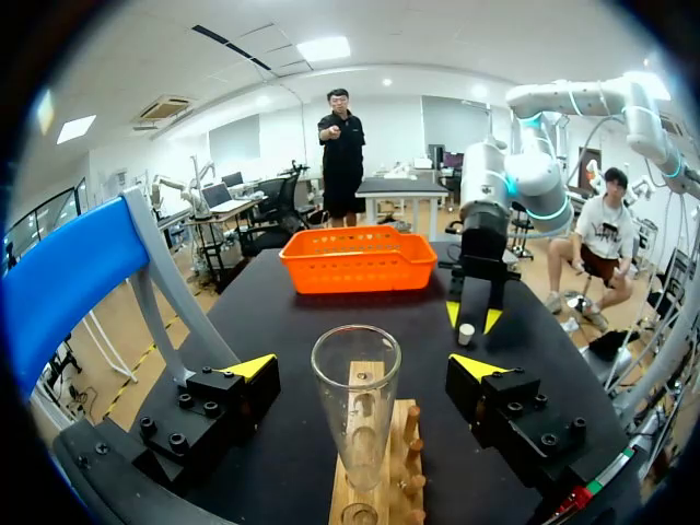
Query: What distance separates point (168,275) from the camera, in mm? A rough figure will do. Format: JSON
Result: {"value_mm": 153}
Query: Need depth of point (482,281) from the camera. I need it in mm. A rough figure will do. Format: JSON
Result: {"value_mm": 455}
Query: what depth is point (187,210) at
I need it in mm. A rough figure will do. Format: JSON
Result: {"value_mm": 2555}
Query: Identify the one closer to the camera: point (230,201) or point (485,126). Format: JSON
Result: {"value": "point (230,201)"}
Query: Okay, how far behind point (380,300) does point (263,259) sit, in mm? A rough figure will do. Format: JSON
Result: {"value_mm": 196}
